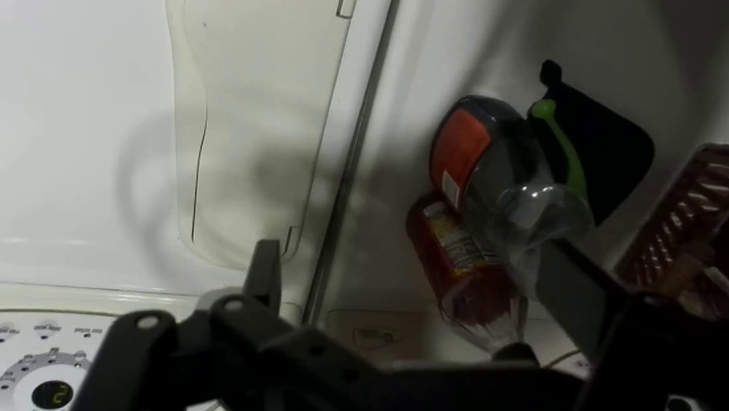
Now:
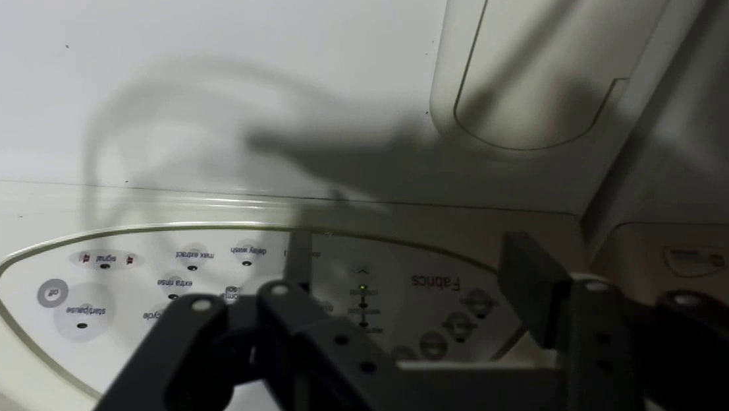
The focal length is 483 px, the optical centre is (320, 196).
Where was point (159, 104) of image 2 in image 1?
out of view
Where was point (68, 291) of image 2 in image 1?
out of view
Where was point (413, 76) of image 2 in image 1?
[164, 216]
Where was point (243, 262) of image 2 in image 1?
[41, 337]
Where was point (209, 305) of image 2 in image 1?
on the gripper
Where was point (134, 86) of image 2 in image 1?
out of view
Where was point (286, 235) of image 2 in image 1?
[79, 316]
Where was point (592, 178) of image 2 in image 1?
[301, 281]
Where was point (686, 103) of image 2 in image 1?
[346, 239]
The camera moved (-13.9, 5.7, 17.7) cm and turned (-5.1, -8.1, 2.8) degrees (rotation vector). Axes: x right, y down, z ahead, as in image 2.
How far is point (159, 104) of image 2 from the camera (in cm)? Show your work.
Same point in image 1: out of view, so can't triangulate
Estimated depth ≈ 30.8 cm
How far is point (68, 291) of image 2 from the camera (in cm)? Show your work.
Same point in image 1: out of view, so can't triangulate
Estimated depth ≈ 31.0 cm
